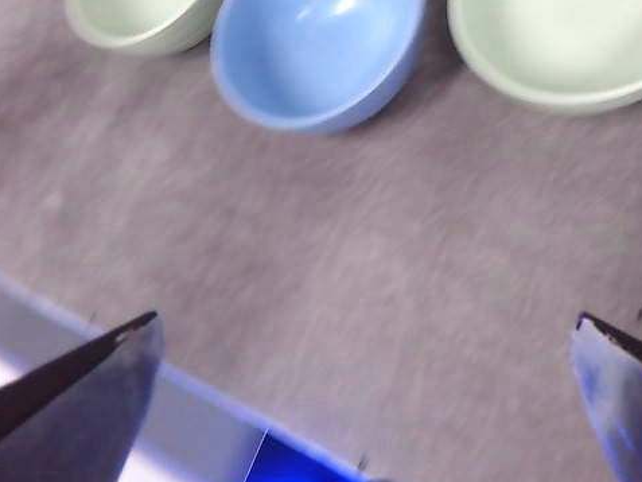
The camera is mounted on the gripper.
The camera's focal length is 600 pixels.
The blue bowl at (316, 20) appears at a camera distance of 0.412 meters.
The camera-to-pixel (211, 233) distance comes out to 0.416 meters.
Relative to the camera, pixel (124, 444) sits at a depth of 0.099 meters.
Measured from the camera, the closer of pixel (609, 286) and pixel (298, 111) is pixel (609, 286).
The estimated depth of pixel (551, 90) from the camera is 0.323 meters.
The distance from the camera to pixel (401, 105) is 0.381 meters.
